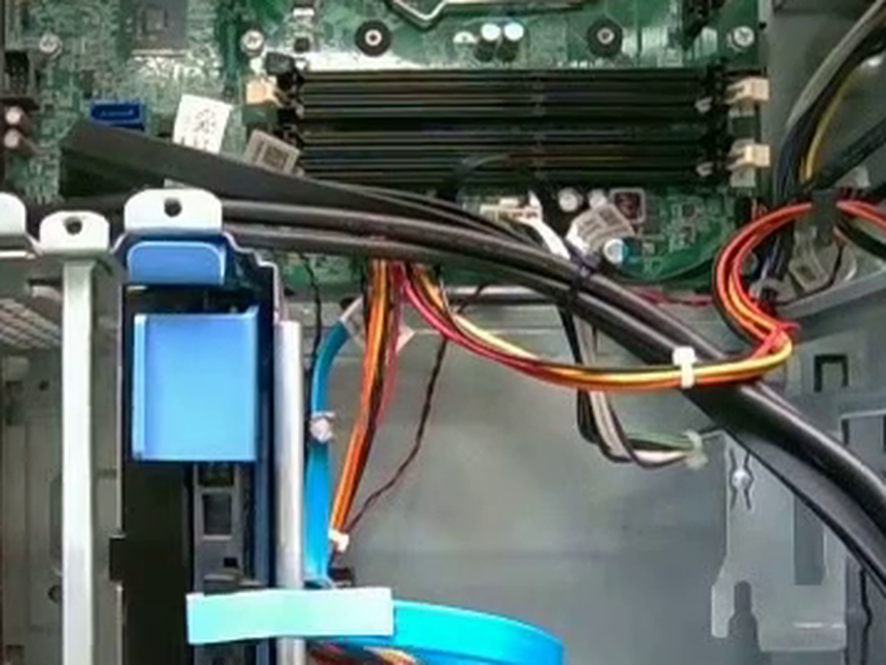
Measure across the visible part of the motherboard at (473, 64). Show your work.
True size ≈ 23.8 cm
Opposite edges: (8, 64), (755, 64)
Size in the image = 755 - 8 = 747 px
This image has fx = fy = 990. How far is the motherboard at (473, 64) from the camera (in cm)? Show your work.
Depth = focal length × true size / size in the image = 990 × 23.8 / 747 = 31.5 cm
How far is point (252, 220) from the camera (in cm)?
24.5
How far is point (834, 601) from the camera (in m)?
0.267
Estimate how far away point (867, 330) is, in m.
0.257
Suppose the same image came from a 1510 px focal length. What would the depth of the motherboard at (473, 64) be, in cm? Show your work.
Depth = focal length × true size / size in the image = 1510 × 23.8 / 747 = 48.1 cm
